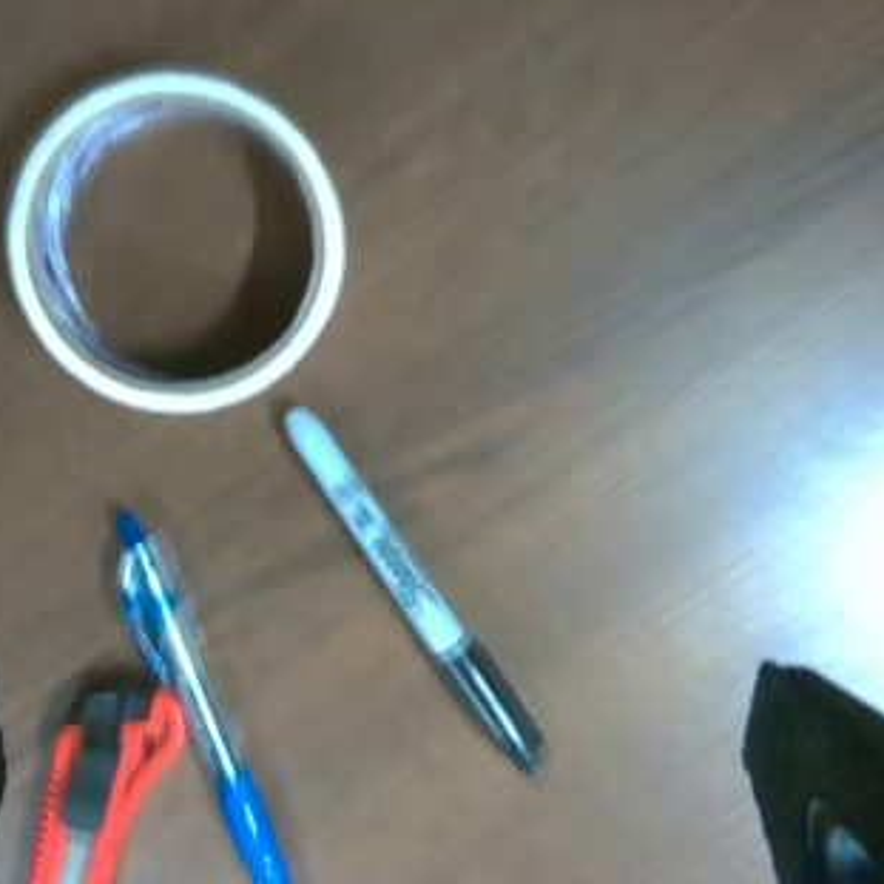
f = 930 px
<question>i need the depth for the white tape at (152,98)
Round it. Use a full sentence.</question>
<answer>Seen from the camera, the white tape at (152,98) lies at a depth of 0.25 m.</answer>
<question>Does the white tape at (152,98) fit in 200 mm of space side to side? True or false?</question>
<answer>True.</answer>
